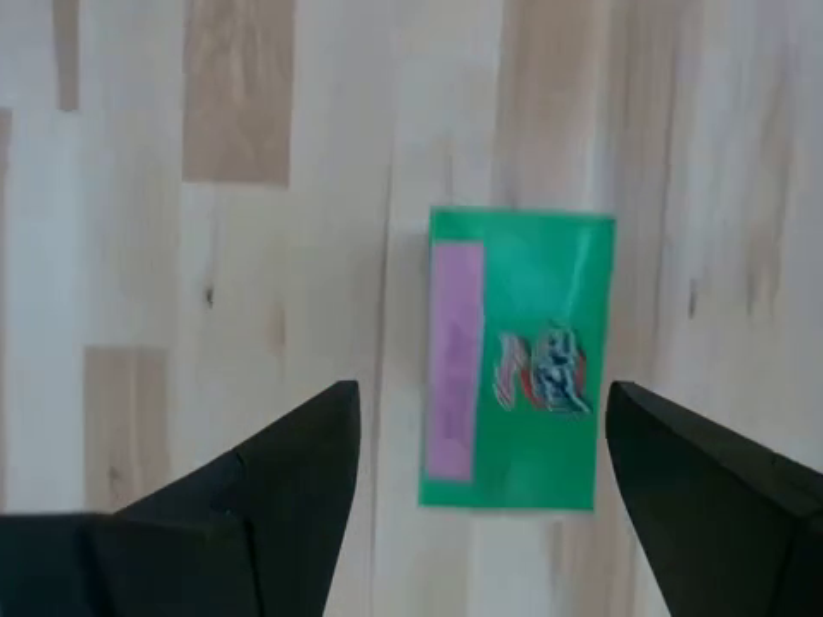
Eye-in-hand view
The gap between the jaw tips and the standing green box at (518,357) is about 2 centimeters.
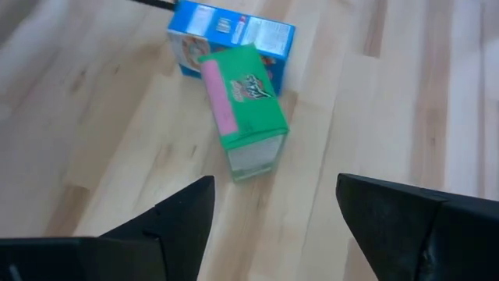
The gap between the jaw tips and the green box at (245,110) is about 7 centimeters.
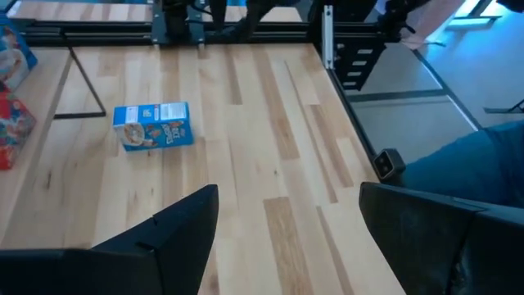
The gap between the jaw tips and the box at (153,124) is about 39 centimeters.
